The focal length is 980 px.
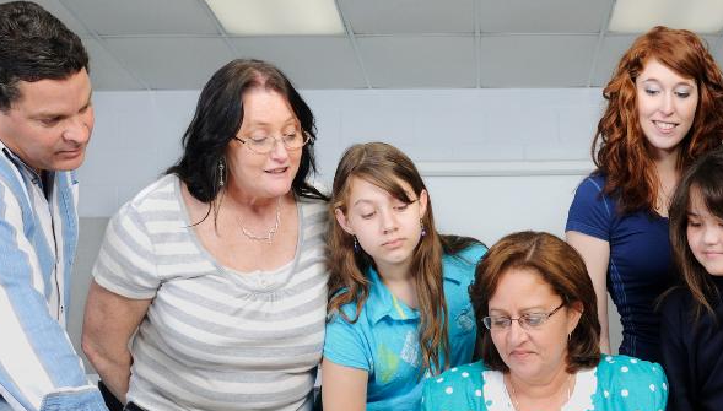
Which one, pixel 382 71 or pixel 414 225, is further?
pixel 382 71

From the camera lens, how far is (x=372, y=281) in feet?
6.15

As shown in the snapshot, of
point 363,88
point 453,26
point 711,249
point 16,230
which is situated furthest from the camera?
point 363,88

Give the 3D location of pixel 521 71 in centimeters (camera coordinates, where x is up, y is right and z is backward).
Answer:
(74, 88, -536)

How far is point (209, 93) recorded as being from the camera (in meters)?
1.84

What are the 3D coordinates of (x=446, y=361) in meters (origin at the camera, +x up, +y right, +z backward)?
(-0.29, 0.16, -1.83)

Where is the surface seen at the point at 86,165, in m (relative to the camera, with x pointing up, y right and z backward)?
(0.24, -1.61, -5.89)

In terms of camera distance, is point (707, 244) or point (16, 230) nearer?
point (16, 230)

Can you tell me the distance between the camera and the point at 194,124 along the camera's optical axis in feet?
6.11

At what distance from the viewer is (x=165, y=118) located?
19.2 ft

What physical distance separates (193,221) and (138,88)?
411 centimetres

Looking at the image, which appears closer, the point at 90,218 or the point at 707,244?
the point at 707,244

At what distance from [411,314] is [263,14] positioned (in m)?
3.05

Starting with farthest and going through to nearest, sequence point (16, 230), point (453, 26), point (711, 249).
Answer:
point (453, 26) > point (711, 249) > point (16, 230)

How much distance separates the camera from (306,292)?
1.87 m

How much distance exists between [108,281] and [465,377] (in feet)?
2.30

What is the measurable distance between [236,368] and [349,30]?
10.3 feet

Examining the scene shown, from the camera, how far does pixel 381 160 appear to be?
182cm

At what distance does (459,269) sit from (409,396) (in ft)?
0.87

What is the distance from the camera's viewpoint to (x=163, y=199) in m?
1.88

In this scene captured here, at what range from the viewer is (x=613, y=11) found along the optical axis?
4.45 m

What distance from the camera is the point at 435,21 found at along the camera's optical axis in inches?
182

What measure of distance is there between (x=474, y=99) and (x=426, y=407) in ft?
13.8
